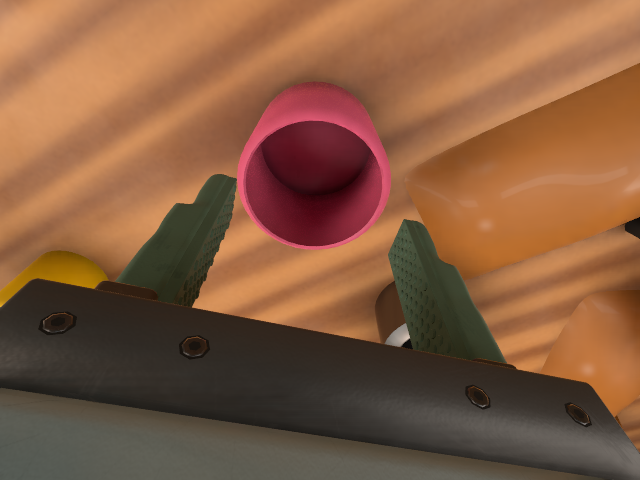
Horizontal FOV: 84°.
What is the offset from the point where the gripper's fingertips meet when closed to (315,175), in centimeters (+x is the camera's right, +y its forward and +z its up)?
(-0.2, 10.1, 3.7)

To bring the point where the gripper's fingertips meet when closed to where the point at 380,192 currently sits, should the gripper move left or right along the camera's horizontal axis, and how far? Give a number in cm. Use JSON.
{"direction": "right", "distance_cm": 3.5}

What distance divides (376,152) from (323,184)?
0.090 meters

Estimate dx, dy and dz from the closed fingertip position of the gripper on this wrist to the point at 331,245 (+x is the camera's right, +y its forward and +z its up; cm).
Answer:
(0.8, 4.8, -1.2)

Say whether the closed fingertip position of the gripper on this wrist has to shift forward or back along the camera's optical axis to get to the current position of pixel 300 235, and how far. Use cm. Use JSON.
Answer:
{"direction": "forward", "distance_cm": 6.1}

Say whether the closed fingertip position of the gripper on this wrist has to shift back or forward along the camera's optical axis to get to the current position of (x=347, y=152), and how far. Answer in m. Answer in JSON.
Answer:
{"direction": "forward", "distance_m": 0.091}

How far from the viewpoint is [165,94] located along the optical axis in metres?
0.227

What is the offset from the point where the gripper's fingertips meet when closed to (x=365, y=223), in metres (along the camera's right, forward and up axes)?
(0.027, 0.048, 0.000)

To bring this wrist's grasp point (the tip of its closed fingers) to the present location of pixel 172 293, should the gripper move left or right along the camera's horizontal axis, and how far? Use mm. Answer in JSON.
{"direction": "left", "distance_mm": 33}

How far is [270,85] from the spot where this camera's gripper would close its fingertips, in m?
0.117

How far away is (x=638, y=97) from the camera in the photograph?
211 mm

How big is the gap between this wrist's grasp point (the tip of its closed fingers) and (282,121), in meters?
0.050

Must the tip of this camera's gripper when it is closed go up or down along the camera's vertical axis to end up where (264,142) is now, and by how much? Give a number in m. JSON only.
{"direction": "up", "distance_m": 0.057}

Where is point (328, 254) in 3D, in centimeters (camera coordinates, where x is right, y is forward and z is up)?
(0.7, 29.4, -1.2)

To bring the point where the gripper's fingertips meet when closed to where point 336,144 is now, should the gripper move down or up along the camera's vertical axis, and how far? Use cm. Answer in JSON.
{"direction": "up", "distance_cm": 5.6}

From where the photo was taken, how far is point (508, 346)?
0.355 metres

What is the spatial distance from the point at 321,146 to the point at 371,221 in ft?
0.258

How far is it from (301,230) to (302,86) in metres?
0.086

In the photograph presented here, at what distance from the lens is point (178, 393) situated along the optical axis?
50 millimetres

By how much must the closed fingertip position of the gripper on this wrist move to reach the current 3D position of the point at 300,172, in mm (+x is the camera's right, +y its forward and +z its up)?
(-13, 100, 39)
